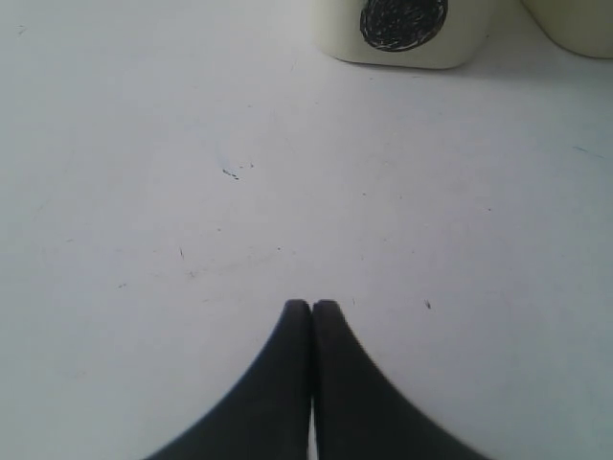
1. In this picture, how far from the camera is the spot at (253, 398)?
7.5 cm
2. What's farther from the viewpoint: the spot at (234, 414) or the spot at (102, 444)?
the spot at (102, 444)
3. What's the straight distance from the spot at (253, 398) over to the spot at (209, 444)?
1.4 cm
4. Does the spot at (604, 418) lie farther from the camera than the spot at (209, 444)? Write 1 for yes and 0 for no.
1
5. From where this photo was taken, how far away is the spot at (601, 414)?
18.1 cm
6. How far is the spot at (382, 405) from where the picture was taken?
7.3 cm
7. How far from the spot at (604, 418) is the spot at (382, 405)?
15.6 cm
